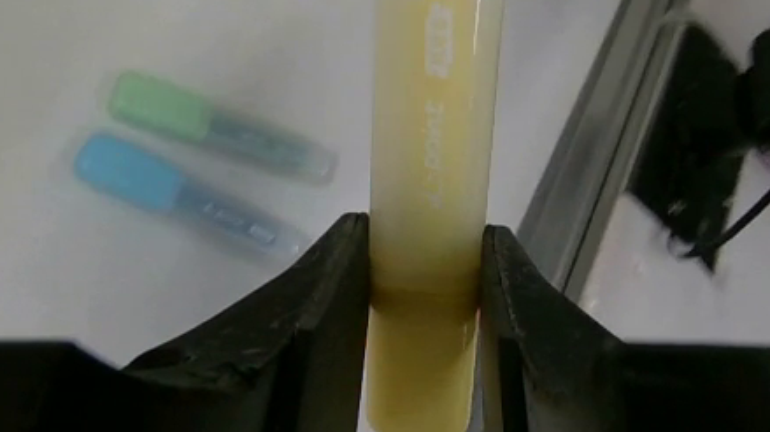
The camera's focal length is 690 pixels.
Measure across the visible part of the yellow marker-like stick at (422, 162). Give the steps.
Actual size: about 2.3 cm
Edges: (372, 161), (487, 165)
Apparent size = sqrt((487 - 372)^2 + (165 - 161)^2) = 115 px
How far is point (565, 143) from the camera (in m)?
0.51
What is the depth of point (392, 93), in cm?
13.1
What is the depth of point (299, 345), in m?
0.08
